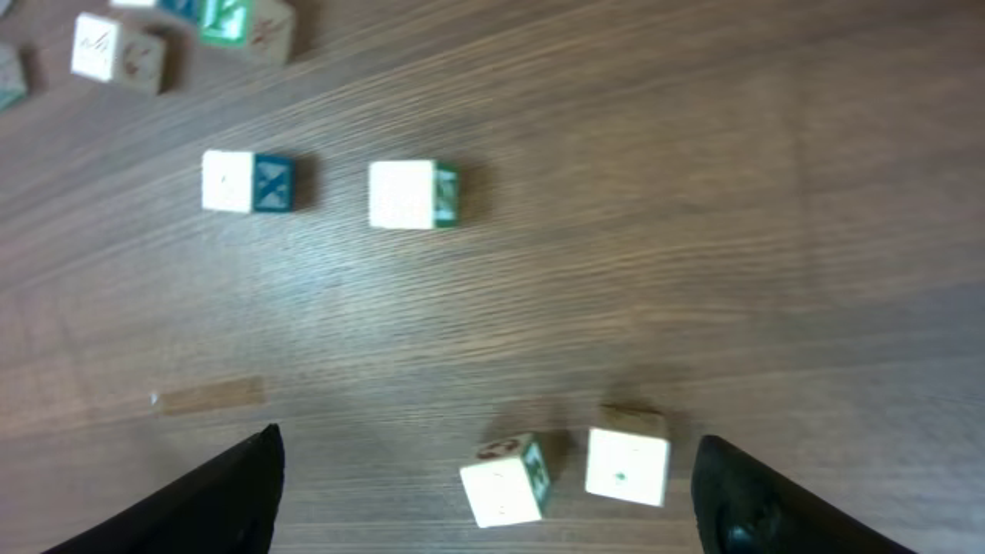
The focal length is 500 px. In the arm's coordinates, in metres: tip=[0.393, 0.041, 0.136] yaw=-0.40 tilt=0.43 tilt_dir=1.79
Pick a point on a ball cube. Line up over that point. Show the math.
Ball cube: pixel (416, 183)
Going straight down, the gripper lands at: (569, 326)
Error right in the image ≈ -0.064 m
Error up in the image ≈ 0.064 m
Image right, in the arm's axes = (cos(yaw), sin(yaw)) = (cos(-0.40), sin(-0.40)) = (0.921, -0.389)
Image up, in the arm's axes = (-sin(yaw), cos(yaw)) = (0.389, 0.921)
Move = error right * image right + error up * image up = -0.064 * (0.921, -0.389) + 0.064 * (0.389, 0.921) = (-0.034, 0.084) m
Goal = tip + move = (0.393, 0.041) + (-0.034, 0.084) = (0.359, 0.125) m
Length of the move = sqrt((-0.034)^2 + 0.084^2) = 0.091 m
Lined up to begin with (within 0.02 m)? 0.091 >= 0.02, so no
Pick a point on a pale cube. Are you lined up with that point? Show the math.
Pale cube: pixel (117, 54)
Going straight down, the gripper lands at: (569, 326)
Error right in the image ≈ -0.238 m
Error up in the image ≈ 0.137 m
Image right, in the arm's axes = (cos(yaw), sin(yaw)) = (cos(-0.40), sin(-0.40)) = (0.921, -0.389)
Image up, in the arm's axes = (-sin(yaw), cos(yaw)) = (0.389, 0.921)
Move = error right * image right + error up * image up = -0.238 * (0.921, -0.389) + 0.137 * (0.389, 0.921) = (-0.166, 0.219) m
Goal = tip + move = (0.393, 0.041) + (-0.166, 0.219) = (0.227, 0.260) m
Length of the move = sqrt((-0.166)^2 + 0.219^2) = 0.275 m
Lined up (within 0.02 m)? 0.275 >= 0.02, so no
